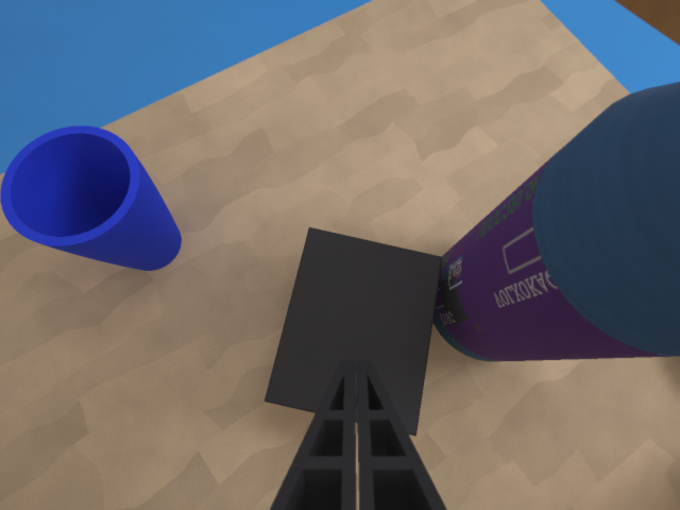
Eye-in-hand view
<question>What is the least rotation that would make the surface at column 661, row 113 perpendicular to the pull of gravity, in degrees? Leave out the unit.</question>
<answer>61</answer>
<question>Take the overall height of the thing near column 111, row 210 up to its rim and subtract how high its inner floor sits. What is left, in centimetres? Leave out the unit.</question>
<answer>6.9</answer>
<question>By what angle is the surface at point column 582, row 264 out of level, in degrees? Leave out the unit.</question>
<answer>90</answer>
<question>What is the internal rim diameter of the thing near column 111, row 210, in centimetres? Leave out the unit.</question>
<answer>4.3</answer>
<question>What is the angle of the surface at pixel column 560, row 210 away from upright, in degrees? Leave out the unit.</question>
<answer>0</answer>
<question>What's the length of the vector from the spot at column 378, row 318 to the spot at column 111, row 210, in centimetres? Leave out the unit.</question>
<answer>14.5</answer>
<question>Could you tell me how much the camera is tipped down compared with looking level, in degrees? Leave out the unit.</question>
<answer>73</answer>
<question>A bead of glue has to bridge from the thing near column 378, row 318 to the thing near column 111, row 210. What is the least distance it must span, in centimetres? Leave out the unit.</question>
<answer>6.5</answer>
